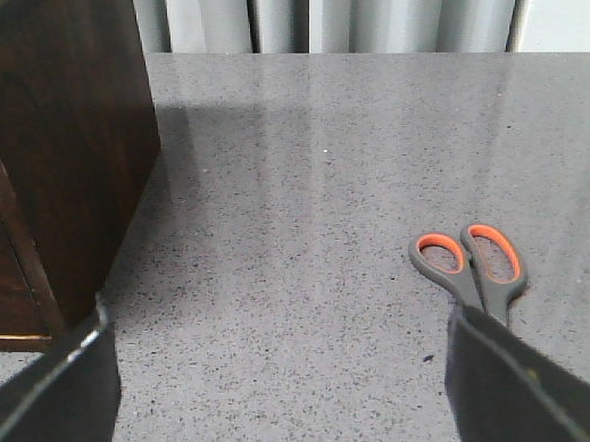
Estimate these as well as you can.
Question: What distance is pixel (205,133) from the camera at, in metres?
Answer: I'd estimate 0.573 metres.

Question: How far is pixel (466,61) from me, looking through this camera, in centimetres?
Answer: 69.6 centimetres, roughly.

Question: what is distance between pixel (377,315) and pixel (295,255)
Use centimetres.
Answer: Around 8.2 centimetres, point to point.

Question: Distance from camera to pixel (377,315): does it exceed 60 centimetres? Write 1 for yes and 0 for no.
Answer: 0

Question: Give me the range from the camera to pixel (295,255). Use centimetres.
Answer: Estimated at 42.7 centimetres.

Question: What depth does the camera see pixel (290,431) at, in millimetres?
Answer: Around 316 millimetres.

